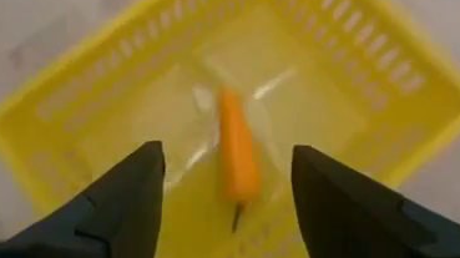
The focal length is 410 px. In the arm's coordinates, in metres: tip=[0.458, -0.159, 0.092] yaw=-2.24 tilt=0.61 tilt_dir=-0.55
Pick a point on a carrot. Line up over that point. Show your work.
Carrot: pixel (234, 160)
Going straight down, the gripper lands at: (231, 171)
Error right in the picture ≈ 0.002 m
Error up in the picture ≈ 0.005 m
Picture right, in the arm's axes = (cos(yaw), sin(yaw)) = (cos(-2.24), sin(-2.24)) = (-0.620, -0.784)
Picture up, in the arm's axes = (-sin(yaw), cos(yaw)) = (0.784, -0.620)
Move = error right × picture right + error up × picture up = 0.002 × (-0.620, -0.784) + 0.005 × (0.784, -0.620) = (0.003, -0.005) m
Target = tip + move = (0.458, -0.159) + (0.003, -0.005) = (0.461, -0.164) m
Length of the move = √(0.003² + (-0.005)²) = 0.006 m
Lined up to begin with (within 0.02 m)? 0.006 < 0.02, so yes
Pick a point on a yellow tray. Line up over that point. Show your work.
Yellow tray: pixel (392, 50)
Going straight down, the gripper lands at: (231, 171)
Error right in the picture ≈ 0.065 m
Error up in the picture ≈ 0.046 m
Picture right, in the arm's axes = (cos(yaw), sin(yaw)) = (cos(-2.24), sin(-2.24)) = (-0.620, -0.784)
Picture up, in the arm's axes = (-sin(yaw), cos(yaw)) = (0.784, -0.620)
Move = error right × picture right + error up × picture up = 0.065 × (-0.620, -0.784) + 0.046 × (0.784, -0.620) = (-0.004, -0.079) m
Target = tip + move = (0.458, -0.159) + (-0.004, -0.079) = (0.454, -0.238) m
Length of the move = √((-0.004)² + (-0.079)²) = 0.079 m
Lined up to begin with (within 0.02 m)? 0.079 ≥ 0.02, so no
